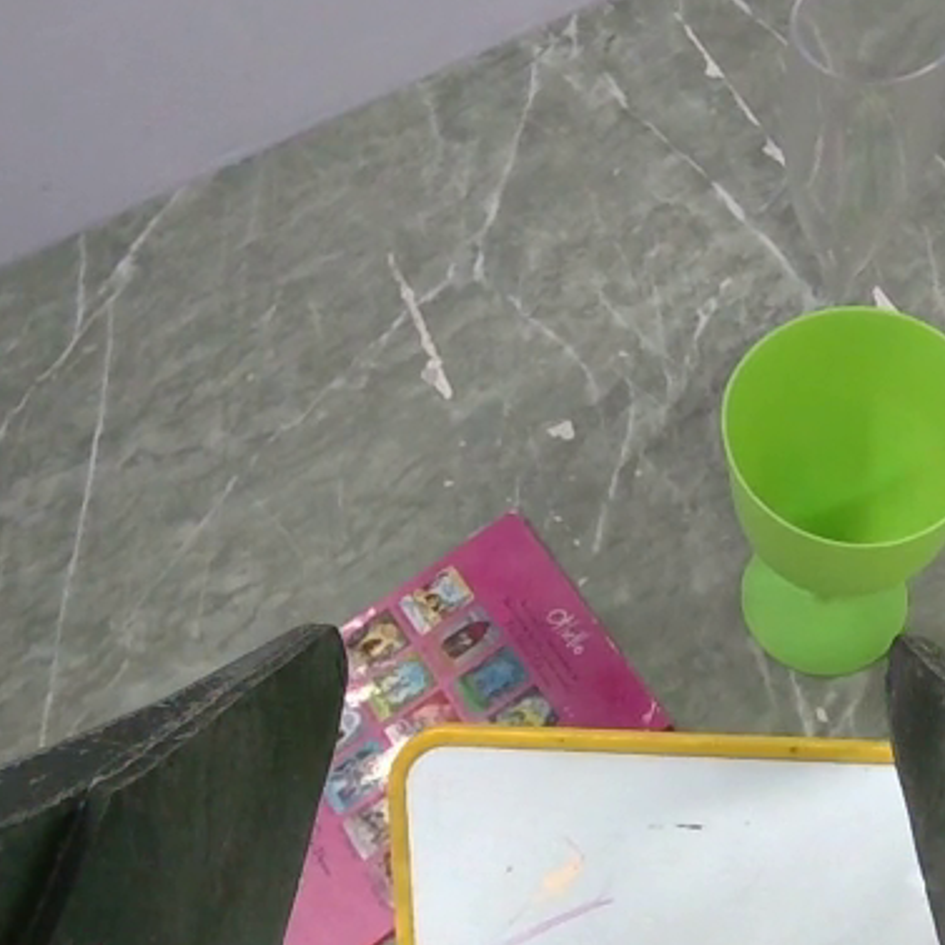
Operator: Lateral offset, tool tip to the pink booklet at pixel (492,637)? Reply in plain English.
Robot: Something like 0.06 m left.
Operator: how far r the fingers from the whiteboard at pixel (665,938)
Reply in plain English.
Robot: 0.19 m away.
Operator: How far apart sideways are the gripper tips and the green cup at pixel (861,419), and in what direction? Reply in plain English.
Robot: Best guess: 0.08 m right.
Operator: What depth does the camera see the pink booklet at pixel (492,637) at? Reply in plain English.
Robot: The pink booklet at pixel (492,637) sits about 0.46 m away.
Operator: What's the forward offset of the green cup at pixel (861,419) from the fingertips along the tool axis? Reply in plain English.
Robot: The green cup at pixel (861,419): 0.18 m.
